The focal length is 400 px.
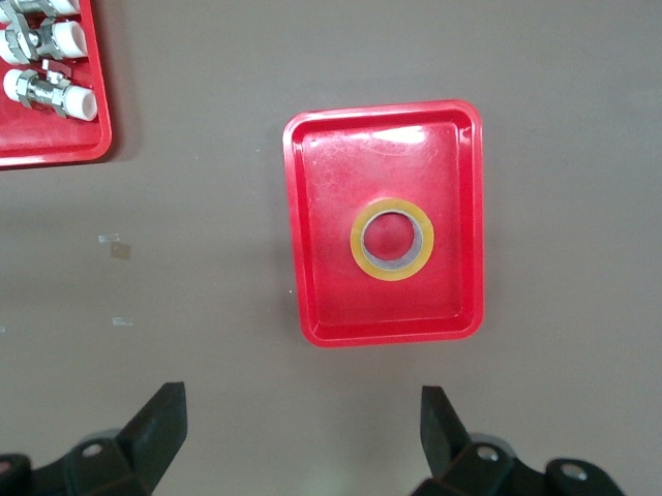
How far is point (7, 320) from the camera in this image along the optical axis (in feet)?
2.046

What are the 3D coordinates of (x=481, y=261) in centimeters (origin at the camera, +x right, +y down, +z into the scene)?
(21.0, 1.7, 56.7)

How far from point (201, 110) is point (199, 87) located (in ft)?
0.099

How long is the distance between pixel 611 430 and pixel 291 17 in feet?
2.579

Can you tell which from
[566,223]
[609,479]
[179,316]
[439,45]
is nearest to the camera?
[609,479]

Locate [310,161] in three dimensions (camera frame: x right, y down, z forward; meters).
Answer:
(-0.032, -0.124, 0.565)

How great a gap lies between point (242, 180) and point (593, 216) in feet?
1.660

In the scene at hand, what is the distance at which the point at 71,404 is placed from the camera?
648mm

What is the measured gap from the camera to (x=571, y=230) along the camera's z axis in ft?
1.885

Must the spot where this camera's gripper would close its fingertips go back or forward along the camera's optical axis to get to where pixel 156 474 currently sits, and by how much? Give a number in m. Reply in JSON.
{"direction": "back", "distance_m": 0.037}

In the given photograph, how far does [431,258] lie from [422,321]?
3.79 inches

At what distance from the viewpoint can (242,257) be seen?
0.595m

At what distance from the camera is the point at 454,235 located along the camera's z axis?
1.905 feet

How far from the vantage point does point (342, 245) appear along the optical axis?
1.927 feet

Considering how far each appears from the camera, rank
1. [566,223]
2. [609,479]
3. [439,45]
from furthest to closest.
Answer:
[566,223] → [439,45] → [609,479]

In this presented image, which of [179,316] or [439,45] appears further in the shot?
[179,316]

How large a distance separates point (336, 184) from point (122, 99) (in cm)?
32.3

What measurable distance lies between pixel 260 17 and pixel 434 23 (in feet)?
0.765

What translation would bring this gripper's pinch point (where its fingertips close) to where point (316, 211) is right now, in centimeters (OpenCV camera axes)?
(-1.4, -11.5, 41.5)

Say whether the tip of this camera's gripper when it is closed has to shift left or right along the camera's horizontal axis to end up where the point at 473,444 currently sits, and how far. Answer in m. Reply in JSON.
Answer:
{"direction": "right", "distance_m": 0.051}

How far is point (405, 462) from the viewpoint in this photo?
0.651 m

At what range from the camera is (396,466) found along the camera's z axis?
0.653 meters

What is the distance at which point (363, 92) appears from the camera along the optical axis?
0.547 meters

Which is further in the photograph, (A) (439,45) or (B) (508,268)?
(B) (508,268)

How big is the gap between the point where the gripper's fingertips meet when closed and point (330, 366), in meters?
0.476

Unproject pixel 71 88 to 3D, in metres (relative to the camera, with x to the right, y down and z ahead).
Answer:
(-0.338, -0.209, 0.513)

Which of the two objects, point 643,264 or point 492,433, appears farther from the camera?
point 492,433
